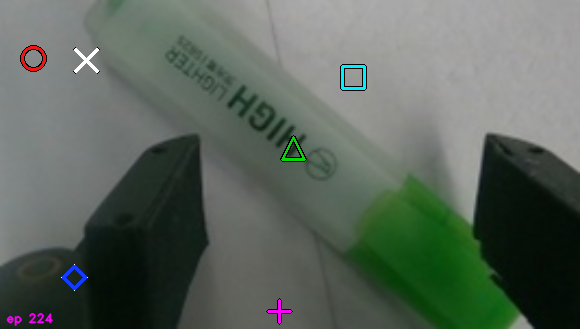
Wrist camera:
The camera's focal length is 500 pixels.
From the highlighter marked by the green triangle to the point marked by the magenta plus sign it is 4 centimetres.
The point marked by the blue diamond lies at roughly 7 centimetres from the camera.
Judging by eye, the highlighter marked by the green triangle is 11 centimetres from the camera.
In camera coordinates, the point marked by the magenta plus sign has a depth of 13 centimetres.
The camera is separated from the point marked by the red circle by 13 centimetres.
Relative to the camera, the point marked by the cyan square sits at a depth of 13 centimetres.
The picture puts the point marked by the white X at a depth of 13 centimetres.
